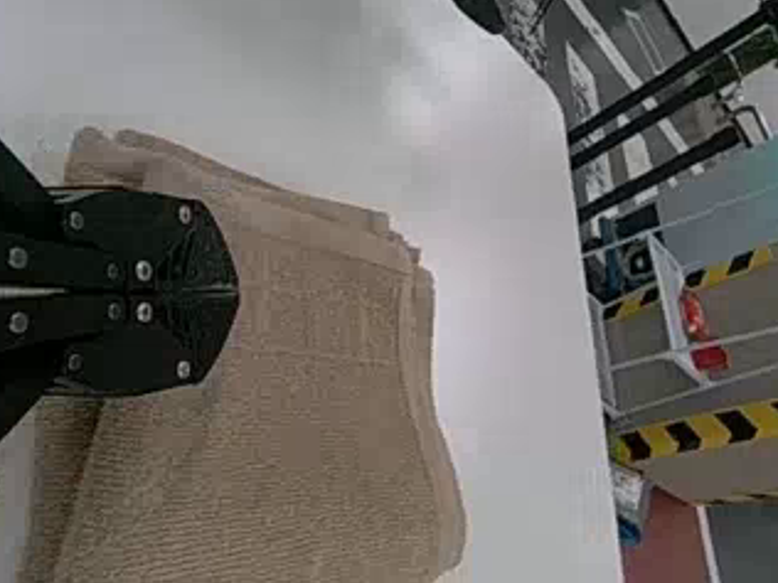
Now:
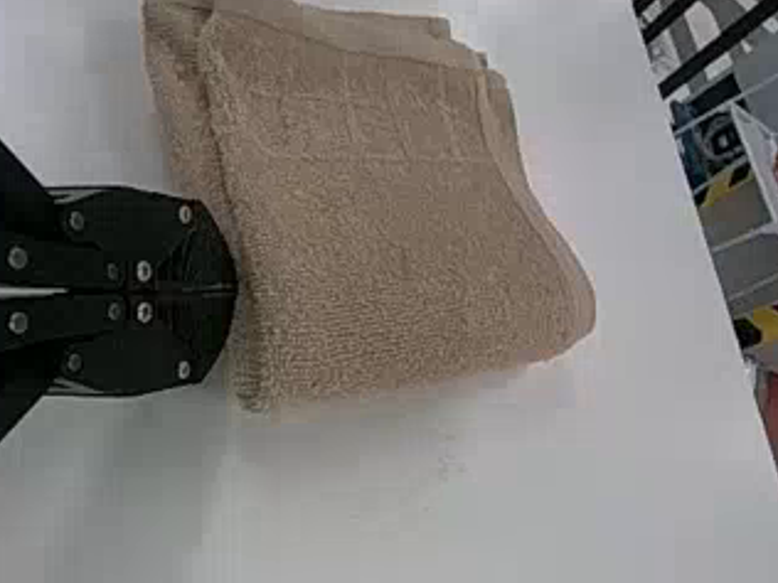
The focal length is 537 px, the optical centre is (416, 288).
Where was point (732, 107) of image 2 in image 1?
[649, 237]
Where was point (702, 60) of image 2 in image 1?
[633, 188]
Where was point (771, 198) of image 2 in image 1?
[673, 326]
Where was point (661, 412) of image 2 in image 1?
out of view
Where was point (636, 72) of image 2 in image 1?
[563, 233]
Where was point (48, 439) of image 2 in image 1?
out of view
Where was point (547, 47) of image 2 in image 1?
[485, 205]
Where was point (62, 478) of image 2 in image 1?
out of view
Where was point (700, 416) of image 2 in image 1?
out of view
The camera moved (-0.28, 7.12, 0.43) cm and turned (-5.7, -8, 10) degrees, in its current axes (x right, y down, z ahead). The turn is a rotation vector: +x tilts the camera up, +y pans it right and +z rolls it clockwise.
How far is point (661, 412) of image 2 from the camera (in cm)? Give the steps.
Same point in image 1: out of view, so can't triangulate
Depth: about 33.8 cm
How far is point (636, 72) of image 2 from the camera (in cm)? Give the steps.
Same point in image 1: (563, 233)
Lens distortion: small
Corrected for the turn = (563, 233) rotated by (5.7, 8, -10) degrees = (633, 141)
Shift in y = 141 - 72 = 69 px
Pixels from centre = 141 - 288 = -147 px
Depth = (focal length * move down - pixels from centre * move ahead) / shift = (537 * 7.12 - (-147) * 0.43) / 69 = (3823.44 - (-63.21)) / 69 = 3886.65 / 69 = 56.3 cm
